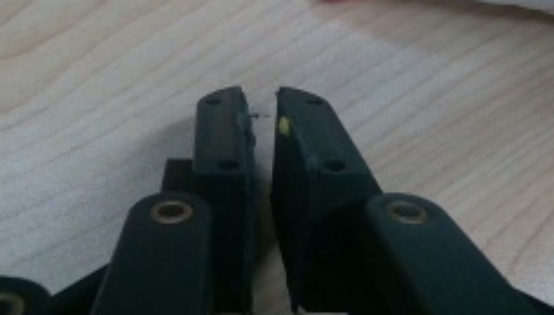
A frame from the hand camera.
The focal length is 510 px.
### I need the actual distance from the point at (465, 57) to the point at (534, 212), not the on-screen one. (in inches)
I get 1.6 in.

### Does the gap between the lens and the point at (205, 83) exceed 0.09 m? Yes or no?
yes

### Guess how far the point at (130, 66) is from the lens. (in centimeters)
Around 11.8 cm.

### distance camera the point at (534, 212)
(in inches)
4.6 in, roughly.

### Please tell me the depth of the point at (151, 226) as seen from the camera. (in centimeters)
6.6 cm, roughly.

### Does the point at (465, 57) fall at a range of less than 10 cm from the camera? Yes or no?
no

